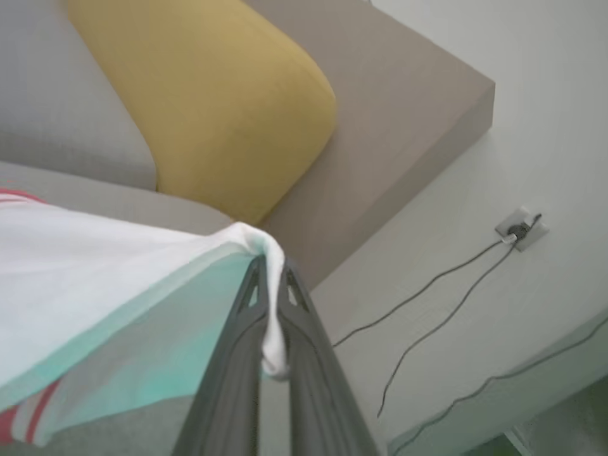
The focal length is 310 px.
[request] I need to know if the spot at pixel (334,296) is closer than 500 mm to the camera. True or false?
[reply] false
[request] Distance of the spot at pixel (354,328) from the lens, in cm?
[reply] 92.2 cm
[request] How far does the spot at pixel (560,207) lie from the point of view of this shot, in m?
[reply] 0.808 m
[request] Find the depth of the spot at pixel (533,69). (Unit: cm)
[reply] 85.8 cm
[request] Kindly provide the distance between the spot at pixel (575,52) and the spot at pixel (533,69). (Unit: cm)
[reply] 9.2 cm
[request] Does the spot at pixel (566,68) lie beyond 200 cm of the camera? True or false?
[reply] false
